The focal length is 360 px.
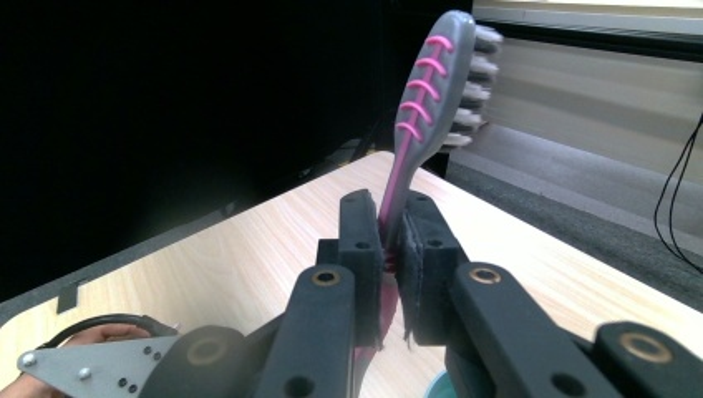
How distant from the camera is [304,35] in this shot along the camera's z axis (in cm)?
104.2

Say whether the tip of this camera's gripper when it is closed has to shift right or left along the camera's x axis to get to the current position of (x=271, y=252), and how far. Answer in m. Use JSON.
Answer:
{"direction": "left", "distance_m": 0.116}

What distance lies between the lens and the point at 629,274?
1228 mm

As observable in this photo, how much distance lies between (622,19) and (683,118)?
1.186 feet

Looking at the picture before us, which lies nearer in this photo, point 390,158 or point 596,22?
point 390,158

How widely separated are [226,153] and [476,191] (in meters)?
1.181

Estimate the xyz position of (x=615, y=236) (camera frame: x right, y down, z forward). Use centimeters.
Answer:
(101.8, 14.5, 137.3)

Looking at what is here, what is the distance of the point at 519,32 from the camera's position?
42.17 inches

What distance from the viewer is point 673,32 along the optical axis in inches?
38.60

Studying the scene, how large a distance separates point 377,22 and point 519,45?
0.600 meters

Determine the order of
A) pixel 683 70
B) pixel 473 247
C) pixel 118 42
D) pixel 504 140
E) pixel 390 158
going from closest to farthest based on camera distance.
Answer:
pixel 473 247 → pixel 390 158 → pixel 118 42 → pixel 683 70 → pixel 504 140

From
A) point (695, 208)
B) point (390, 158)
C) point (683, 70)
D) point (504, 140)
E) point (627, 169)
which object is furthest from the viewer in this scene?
point (504, 140)

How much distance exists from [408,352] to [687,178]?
132.9 cm

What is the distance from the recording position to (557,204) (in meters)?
1.559

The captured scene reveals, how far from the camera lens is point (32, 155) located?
2.483 ft

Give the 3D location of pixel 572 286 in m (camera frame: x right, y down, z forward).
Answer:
(0.242, 0.096, 0.391)

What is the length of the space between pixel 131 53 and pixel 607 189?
70.18 inches

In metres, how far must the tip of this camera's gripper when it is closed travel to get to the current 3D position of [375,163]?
0.538

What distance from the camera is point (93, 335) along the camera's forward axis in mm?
247

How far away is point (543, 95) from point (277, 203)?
4.151ft

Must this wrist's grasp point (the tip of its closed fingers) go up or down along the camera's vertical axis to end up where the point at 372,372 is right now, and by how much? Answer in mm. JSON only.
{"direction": "down", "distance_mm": 156}

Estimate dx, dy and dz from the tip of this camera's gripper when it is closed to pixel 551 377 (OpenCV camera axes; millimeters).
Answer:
(17, 16, -67)

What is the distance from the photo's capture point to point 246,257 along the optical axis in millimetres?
480

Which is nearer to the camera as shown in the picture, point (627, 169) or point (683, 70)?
point (683, 70)

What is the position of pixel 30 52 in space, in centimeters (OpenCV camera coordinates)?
(-60.7, -27.8, 68.0)

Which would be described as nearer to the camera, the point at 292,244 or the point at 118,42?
the point at 292,244

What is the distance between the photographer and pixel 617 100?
1.213 metres
